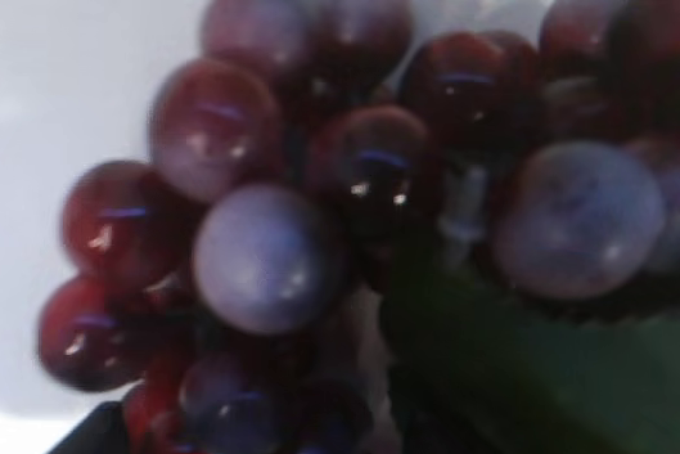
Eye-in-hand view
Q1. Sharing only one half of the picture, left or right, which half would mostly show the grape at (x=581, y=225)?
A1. right

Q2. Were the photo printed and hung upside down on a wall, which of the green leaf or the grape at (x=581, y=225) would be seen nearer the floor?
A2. the grape

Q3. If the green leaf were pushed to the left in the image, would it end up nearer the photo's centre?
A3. yes

